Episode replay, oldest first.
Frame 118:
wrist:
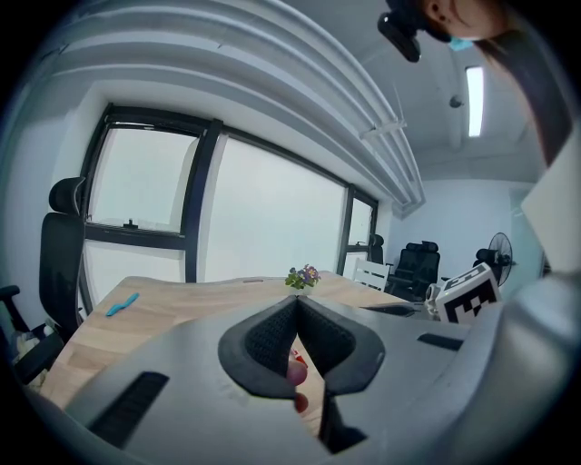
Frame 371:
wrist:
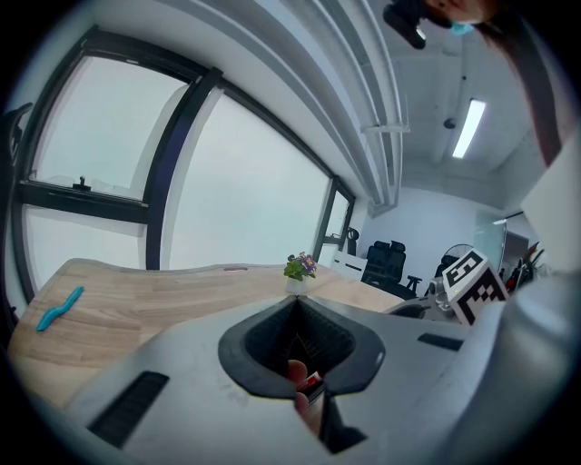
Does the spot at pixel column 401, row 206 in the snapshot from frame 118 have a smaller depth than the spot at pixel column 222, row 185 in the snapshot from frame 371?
nope
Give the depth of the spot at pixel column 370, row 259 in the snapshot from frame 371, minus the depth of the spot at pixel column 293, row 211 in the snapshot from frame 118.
1.24 meters
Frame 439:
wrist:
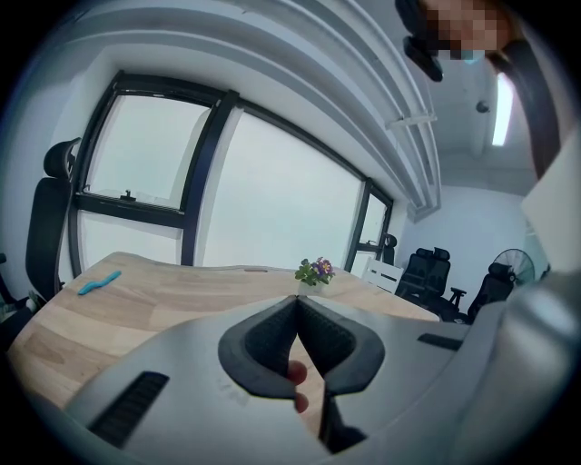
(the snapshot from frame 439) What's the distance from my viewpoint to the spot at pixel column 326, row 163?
around 1.24 meters
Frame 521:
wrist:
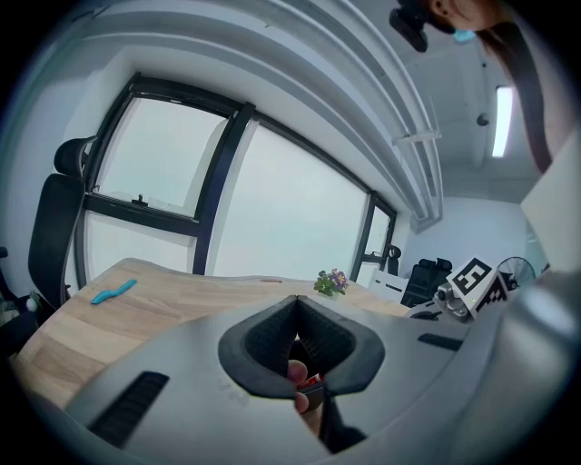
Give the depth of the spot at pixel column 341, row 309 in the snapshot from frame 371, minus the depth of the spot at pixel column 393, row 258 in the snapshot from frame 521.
-1.29 meters
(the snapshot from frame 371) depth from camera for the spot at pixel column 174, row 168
around 0.50 meters
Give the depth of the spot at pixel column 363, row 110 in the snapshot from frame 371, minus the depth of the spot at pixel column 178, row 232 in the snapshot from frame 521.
0.11 meters
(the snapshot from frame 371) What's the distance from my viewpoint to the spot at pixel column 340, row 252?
around 1.43 meters
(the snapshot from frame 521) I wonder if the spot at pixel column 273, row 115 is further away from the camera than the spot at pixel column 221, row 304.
yep
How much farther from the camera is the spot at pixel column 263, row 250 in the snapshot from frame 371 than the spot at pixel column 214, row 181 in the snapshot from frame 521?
0.49 meters
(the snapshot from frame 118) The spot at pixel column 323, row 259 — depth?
around 1.64 meters
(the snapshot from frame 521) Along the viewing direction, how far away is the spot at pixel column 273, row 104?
around 0.70 meters
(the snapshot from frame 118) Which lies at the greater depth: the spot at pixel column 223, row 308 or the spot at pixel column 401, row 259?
the spot at pixel column 401, row 259
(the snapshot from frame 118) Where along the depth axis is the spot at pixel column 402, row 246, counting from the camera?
around 2.55 meters
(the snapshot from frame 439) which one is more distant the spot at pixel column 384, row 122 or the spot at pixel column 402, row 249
the spot at pixel column 402, row 249
